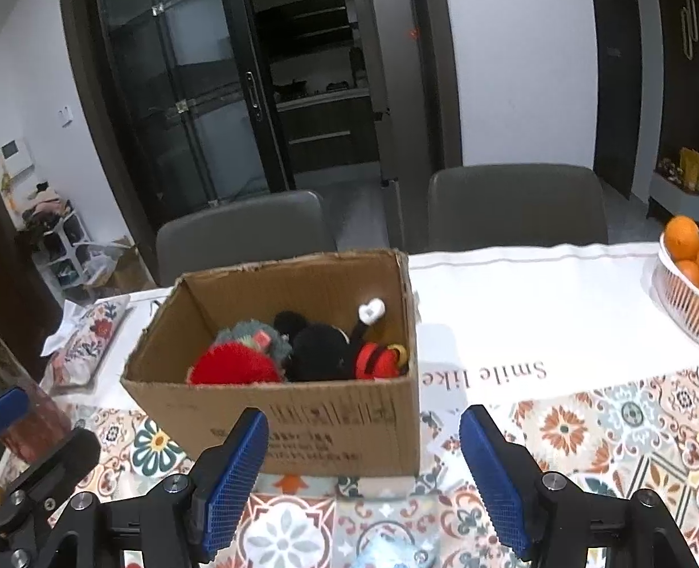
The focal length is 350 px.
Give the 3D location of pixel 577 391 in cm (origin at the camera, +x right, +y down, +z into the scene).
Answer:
(24.6, 11.0, 30.8)

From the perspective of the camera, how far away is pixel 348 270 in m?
0.320

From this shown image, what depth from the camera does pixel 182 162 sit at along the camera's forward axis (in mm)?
1418

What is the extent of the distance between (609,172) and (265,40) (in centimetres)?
328.2

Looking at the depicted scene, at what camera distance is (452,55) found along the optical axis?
1002 millimetres

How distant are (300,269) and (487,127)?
114.6 cm

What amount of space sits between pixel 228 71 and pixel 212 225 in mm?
960

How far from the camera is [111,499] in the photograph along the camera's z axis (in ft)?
0.935

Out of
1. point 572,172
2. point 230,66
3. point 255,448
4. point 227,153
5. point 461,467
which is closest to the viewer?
point 255,448

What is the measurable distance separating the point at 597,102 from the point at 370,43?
3.080ft

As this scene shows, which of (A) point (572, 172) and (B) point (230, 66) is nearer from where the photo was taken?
(A) point (572, 172)

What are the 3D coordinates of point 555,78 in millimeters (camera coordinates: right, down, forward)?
(747, -792, 979)

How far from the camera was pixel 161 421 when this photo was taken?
0.254 meters

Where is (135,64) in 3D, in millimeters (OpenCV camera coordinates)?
(-944, -1003, 1116)

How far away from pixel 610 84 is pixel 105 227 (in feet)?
11.434

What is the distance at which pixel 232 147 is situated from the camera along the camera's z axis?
4.534ft

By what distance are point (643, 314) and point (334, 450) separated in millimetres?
454

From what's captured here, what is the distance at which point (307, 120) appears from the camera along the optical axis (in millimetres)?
2962

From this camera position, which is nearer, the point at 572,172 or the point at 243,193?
the point at 572,172

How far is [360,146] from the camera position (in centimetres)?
306.4

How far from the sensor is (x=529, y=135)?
3.726 feet

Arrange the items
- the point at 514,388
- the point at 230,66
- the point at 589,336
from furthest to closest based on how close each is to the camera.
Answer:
the point at 230,66 > the point at 589,336 > the point at 514,388

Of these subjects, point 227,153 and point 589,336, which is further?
point 227,153
